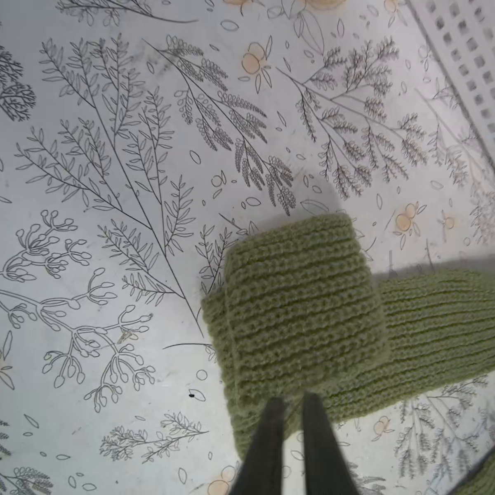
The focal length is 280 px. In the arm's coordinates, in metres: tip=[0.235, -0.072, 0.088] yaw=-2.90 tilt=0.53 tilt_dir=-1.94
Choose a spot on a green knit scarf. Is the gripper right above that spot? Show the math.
Green knit scarf: at (321, 331)
Spot straight below the gripper: (258, 351)
Gap right in the picture ≈ 0.034 m
Gap up in the picture ≈ 0.007 m
Picture right, in the arm's axes = (cos(yaw), sin(yaw)) = (cos(-2.90), sin(-2.90)) = (-0.971, -0.239)
Picture up, in the arm's axes = (-sin(yaw), cos(yaw)) = (0.239, -0.971)
Move = gap right × picture right + gap up × picture up = 0.034 × (-0.971, -0.239) + 0.007 × (0.239, -0.971) = (-0.031, -0.015) m
Target = tip + move = (0.235, -0.072) + (-0.031, -0.015) = (0.204, -0.087) m
Distance to move = √((-0.031)² + (-0.015)²) = 0.034 m
Lined up (within 0.02 m)? 0.034 ≥ 0.02, so no
